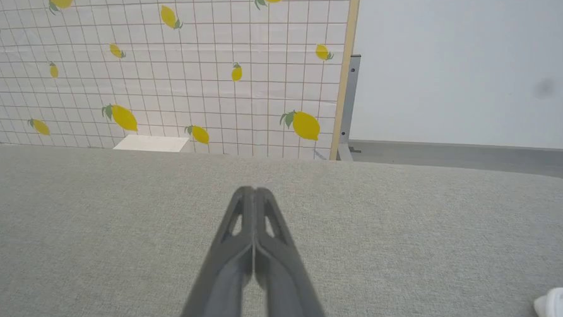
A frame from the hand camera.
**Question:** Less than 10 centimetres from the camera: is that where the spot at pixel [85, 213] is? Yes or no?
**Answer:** no

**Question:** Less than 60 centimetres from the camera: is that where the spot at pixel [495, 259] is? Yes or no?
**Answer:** yes

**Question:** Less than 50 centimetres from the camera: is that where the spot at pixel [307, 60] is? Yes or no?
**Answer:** no

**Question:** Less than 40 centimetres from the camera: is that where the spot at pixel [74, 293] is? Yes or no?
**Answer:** yes

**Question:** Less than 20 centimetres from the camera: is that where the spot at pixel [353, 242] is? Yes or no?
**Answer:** no

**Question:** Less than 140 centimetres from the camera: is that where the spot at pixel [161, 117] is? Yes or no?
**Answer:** yes

